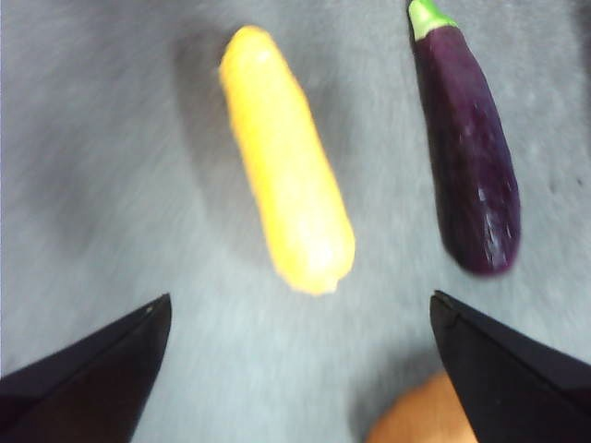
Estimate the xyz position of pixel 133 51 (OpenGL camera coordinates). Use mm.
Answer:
(-87, 88, -216)

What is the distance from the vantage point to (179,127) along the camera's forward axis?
0.223 m

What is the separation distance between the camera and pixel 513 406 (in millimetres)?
91

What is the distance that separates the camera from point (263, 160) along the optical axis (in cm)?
20.3

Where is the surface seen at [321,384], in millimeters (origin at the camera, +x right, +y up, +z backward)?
(11, -96, -247)

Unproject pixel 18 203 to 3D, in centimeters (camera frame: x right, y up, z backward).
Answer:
(-13.6, 0.9, -20.3)

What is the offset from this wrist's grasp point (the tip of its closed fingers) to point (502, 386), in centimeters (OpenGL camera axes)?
(4.5, -1.0, 3.8)

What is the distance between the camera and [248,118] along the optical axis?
205 mm

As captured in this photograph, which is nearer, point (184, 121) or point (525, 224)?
point (184, 121)

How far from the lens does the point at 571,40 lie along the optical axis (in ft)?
0.980

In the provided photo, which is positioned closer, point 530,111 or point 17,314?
point 17,314

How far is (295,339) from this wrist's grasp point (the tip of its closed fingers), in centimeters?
11.7

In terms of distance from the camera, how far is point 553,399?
0.079 metres

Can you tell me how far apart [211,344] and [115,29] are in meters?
0.171

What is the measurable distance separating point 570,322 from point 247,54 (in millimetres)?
283

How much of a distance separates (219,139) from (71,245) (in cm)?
9.2

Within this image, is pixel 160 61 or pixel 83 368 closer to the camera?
pixel 83 368

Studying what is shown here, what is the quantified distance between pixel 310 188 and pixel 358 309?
0.091m

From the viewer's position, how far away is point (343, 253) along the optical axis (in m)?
0.211

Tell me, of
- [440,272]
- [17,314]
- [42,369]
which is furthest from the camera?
[440,272]

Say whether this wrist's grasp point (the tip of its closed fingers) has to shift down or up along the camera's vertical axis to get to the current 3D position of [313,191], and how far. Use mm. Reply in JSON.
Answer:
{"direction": "up", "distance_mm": 42}

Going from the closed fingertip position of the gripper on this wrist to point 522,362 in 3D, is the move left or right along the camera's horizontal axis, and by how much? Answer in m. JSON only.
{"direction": "right", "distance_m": 0.046}

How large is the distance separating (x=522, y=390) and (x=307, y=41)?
0.213 metres

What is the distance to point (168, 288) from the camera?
0.730 feet

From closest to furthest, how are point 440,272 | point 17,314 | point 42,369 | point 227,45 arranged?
point 42,369 < point 17,314 < point 227,45 < point 440,272

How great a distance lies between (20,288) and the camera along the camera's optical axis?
20.3cm

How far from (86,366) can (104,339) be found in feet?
0.040
